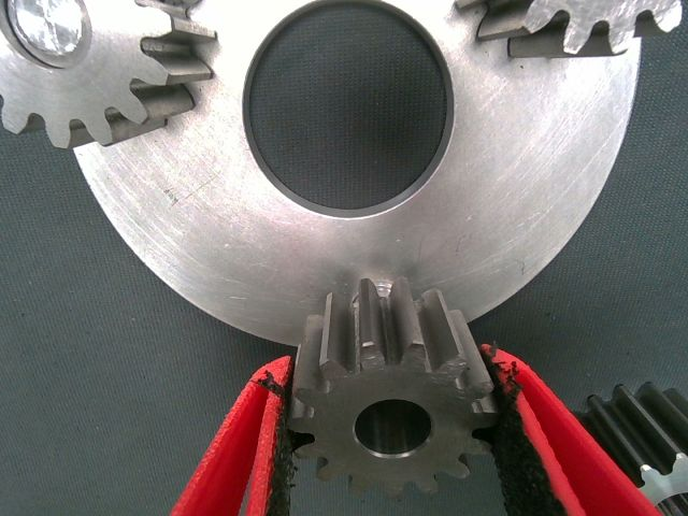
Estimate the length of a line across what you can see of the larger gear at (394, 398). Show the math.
Real span ≈ 4.5 cm
Opposite edges: (387, 493), (404, 280)
Span in pixels = √((404 - 387)² + (493 - 280)²) = 214 px
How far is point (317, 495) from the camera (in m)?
0.17
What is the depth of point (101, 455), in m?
0.16
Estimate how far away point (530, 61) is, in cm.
9.4
